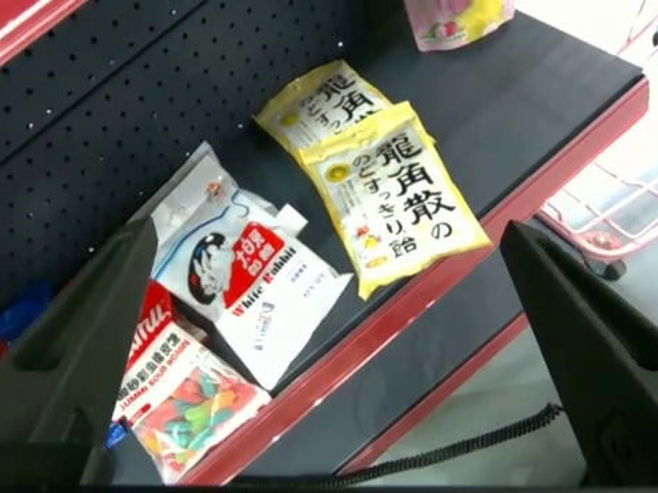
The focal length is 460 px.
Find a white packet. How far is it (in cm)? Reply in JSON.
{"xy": [233, 266], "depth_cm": 45.7}
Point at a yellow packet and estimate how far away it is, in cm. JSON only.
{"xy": [400, 214], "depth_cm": 45.0}
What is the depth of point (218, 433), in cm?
42.8
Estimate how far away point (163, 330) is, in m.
0.440
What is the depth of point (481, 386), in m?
0.828
